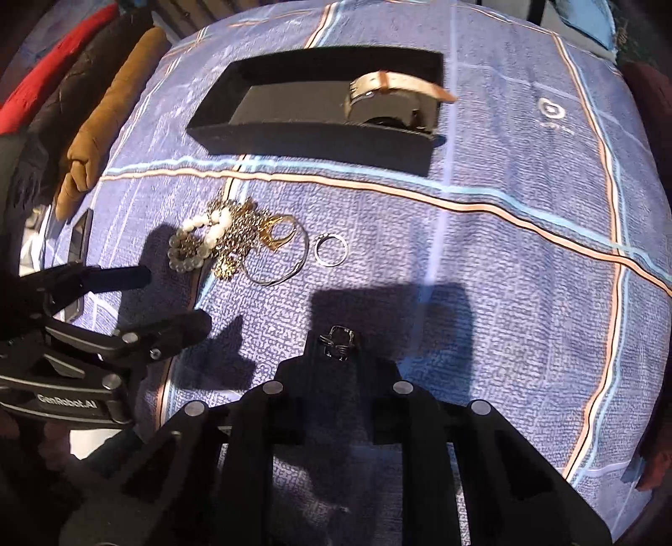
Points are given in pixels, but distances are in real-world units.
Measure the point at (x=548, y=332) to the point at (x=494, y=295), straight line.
About 1.7 in apart.

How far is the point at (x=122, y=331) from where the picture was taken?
It's roughly 3.1 in from the lens.

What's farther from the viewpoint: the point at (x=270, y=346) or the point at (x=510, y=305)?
Farther: the point at (x=270, y=346)

